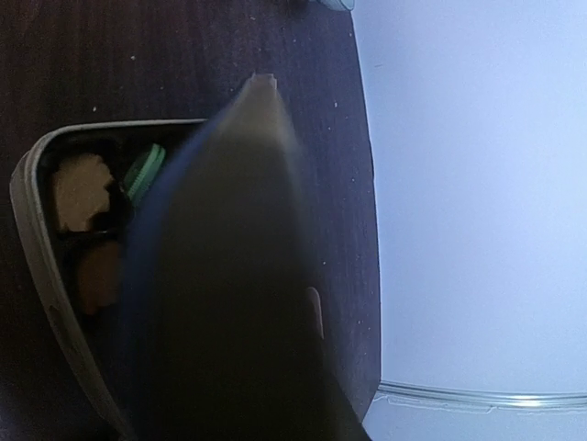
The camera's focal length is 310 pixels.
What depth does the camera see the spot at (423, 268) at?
Approximately 69.5 cm.
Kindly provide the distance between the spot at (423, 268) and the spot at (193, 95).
Approximately 64.1 cm.
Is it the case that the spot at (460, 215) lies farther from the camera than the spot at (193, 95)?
Yes.
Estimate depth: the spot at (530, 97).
Approximately 48.3 cm.
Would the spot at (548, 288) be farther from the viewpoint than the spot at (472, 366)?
No.
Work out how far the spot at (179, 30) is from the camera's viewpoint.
Approximately 20.9 cm.
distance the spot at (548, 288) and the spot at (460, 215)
Approximately 29.7 cm.
